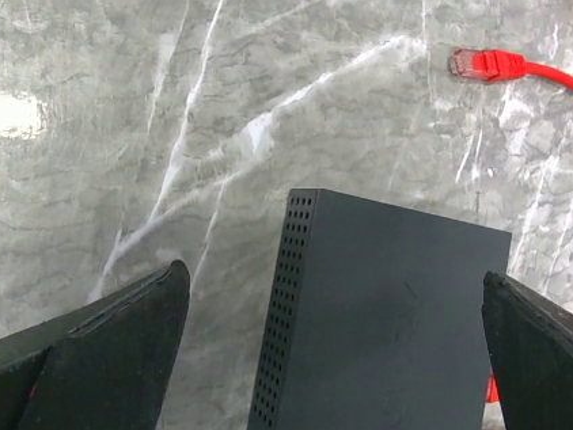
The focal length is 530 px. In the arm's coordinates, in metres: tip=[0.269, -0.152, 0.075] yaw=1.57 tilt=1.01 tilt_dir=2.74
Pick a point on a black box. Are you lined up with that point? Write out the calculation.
Black box: pixel (384, 352)
Going straight down, the gripper lands at: (252, 265)
Gap right in the image ≈ 0.044 m
Gap up in the image ≈ -0.033 m
Image right, in the arm's axes = (cos(yaw), sin(yaw)) = (cos(1.57), sin(1.57)) = (0.001, 1.000)
Image up, in the arm's axes = (-sin(yaw), cos(yaw)) = (-1.000, 0.001)
Move = gap right × image right + gap up × image up = 0.044 × (0.001, 1.000) + (-0.033) × (-1.000, 0.001) = (0.033, 0.044) m
Target = tip + move = (0.269, -0.152) + (0.033, 0.044) = (0.302, -0.108) m
Distance to move = √(0.033² + 0.044²) = 0.055 m
Lined up (within 0.02 m)? 0.055 ≥ 0.02, so no
